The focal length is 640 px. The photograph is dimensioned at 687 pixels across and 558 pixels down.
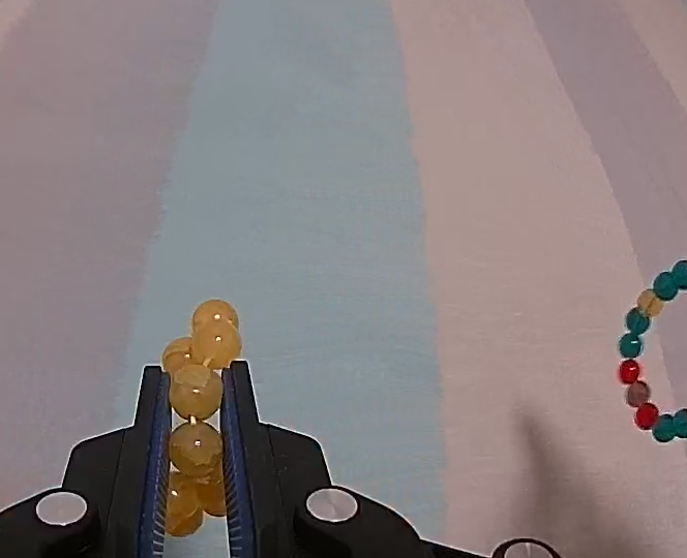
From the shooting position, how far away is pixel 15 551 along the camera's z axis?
60 millimetres

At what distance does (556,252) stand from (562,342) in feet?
0.212

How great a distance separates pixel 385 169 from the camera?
386 mm

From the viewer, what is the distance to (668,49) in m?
0.618

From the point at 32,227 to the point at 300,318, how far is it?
0.483 ft

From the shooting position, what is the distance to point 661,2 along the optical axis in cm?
69.8

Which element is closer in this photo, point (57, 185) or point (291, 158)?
point (57, 185)

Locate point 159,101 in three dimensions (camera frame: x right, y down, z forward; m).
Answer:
(-0.115, -0.114, 0.382)

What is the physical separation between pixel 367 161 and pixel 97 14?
24.2 cm

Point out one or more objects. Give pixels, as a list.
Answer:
- yellow bead bracelet (200, 417)

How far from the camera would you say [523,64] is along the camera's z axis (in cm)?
50.8

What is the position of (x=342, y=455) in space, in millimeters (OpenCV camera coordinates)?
(2, 77, 272)

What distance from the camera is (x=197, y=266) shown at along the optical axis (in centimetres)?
31.2

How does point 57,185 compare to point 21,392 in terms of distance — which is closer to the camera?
point 21,392

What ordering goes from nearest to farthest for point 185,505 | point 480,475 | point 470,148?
point 185,505 → point 480,475 → point 470,148

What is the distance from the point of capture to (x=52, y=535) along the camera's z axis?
0.212 feet

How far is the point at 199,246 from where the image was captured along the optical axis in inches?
12.60

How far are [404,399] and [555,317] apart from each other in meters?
0.109
